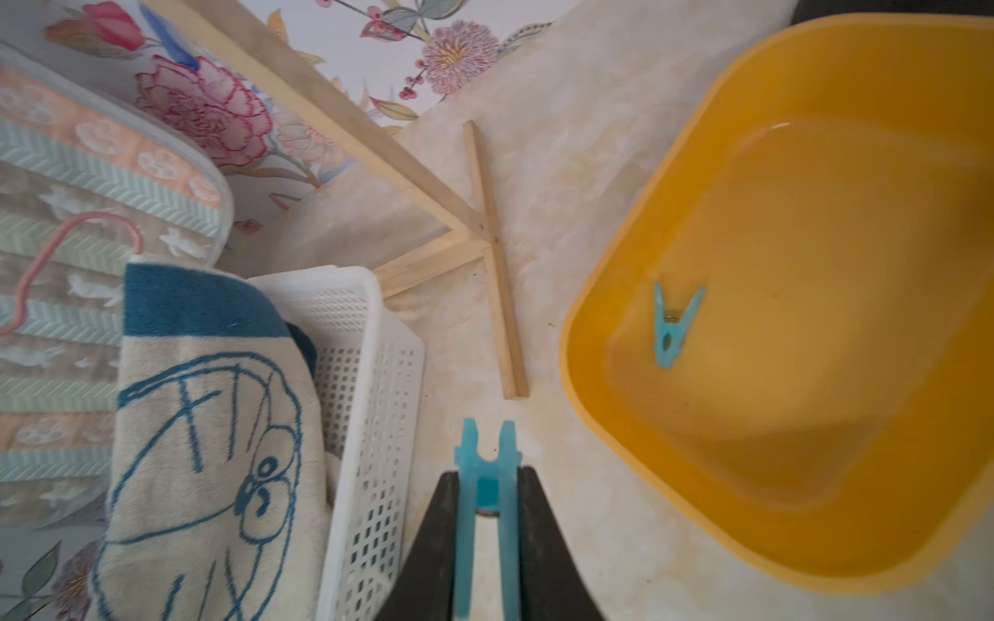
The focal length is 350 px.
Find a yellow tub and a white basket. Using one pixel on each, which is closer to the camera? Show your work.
Yellow tub: pixel (806, 484), depth: about 18.6 cm
White basket: pixel (377, 409), depth: about 25.7 cm
Comparison: 18.6 < 25.7
Closer to the camera: yellow tub
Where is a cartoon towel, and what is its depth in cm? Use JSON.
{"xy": [215, 430], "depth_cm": 26.7}
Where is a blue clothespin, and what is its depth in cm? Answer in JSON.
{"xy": [487, 492], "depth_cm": 9.5}
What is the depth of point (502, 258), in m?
0.32
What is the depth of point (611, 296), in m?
0.23
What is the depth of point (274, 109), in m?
0.41
